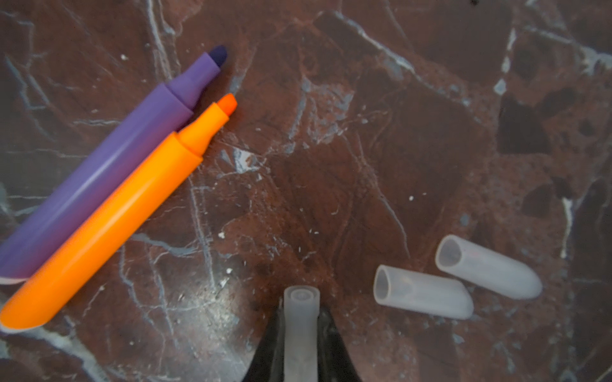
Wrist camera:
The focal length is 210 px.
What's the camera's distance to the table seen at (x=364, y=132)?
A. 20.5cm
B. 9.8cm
B. 9.8cm
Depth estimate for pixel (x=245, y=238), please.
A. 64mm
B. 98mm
B. 98mm
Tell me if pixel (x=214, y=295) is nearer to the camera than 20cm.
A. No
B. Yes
B. Yes
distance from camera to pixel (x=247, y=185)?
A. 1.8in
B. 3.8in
B. 3.8in
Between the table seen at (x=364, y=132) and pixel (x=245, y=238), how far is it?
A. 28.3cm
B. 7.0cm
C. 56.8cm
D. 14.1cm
B. 7.0cm
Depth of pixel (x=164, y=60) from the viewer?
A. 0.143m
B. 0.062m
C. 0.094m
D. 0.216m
C. 0.094m
